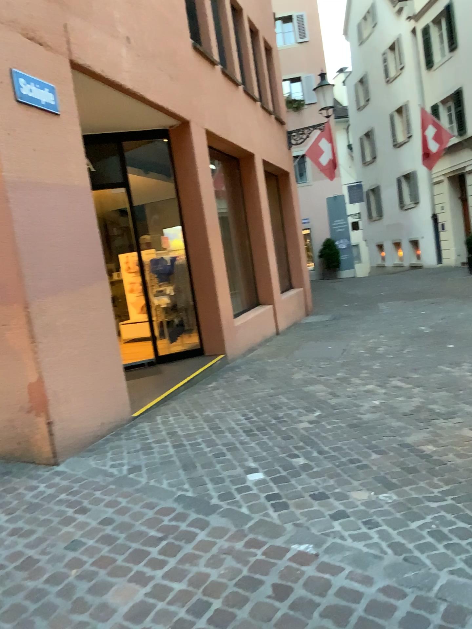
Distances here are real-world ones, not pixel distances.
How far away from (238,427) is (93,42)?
336 centimetres

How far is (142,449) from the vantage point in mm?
3498

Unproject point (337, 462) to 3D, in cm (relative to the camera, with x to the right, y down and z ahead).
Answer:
(59, 89, 304)

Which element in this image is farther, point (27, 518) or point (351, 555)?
point (27, 518)

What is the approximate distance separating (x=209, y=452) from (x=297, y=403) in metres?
1.28

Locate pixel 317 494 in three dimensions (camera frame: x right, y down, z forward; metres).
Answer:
(0.41, 0.94, 2.63)

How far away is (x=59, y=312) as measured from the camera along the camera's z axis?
11.9ft

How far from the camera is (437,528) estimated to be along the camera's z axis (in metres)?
2.23

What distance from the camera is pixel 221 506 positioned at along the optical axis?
2.60m

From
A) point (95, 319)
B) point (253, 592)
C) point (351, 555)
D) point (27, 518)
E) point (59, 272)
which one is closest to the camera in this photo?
point (253, 592)

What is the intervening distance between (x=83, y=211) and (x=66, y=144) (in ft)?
1.63

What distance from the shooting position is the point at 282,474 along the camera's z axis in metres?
2.91

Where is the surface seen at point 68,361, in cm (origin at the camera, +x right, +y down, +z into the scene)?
(-117, 38, 369)

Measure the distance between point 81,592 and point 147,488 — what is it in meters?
0.84

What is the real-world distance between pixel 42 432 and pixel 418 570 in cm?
237

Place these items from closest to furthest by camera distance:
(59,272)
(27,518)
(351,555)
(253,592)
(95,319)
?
(253,592) < (351,555) < (27,518) < (59,272) < (95,319)

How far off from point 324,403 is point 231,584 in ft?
8.27

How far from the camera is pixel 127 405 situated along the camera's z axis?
4.48 metres

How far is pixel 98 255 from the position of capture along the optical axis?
4172mm

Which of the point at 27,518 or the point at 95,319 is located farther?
the point at 95,319

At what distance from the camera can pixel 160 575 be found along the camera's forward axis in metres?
2.10

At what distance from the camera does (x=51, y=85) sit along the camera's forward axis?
3809mm
